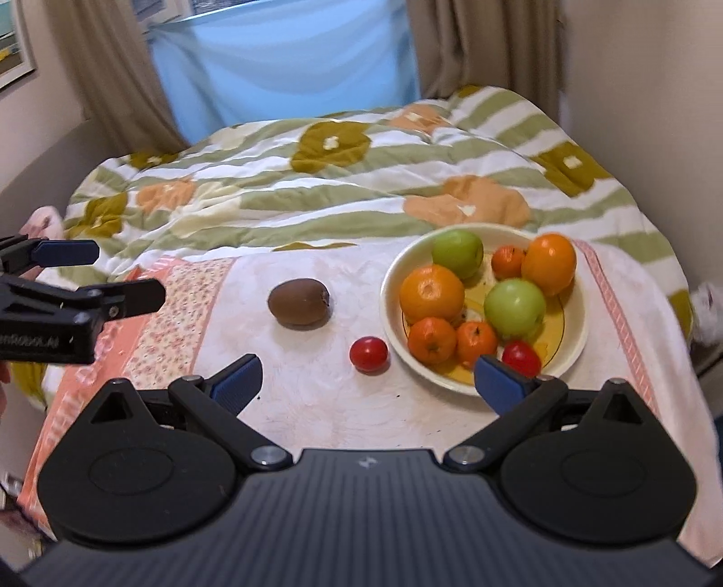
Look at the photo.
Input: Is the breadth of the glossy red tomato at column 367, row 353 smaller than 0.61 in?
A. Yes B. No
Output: B.
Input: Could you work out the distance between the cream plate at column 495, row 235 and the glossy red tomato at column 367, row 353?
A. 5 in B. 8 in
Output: B.
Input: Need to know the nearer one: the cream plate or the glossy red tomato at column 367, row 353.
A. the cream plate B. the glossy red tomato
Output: B.
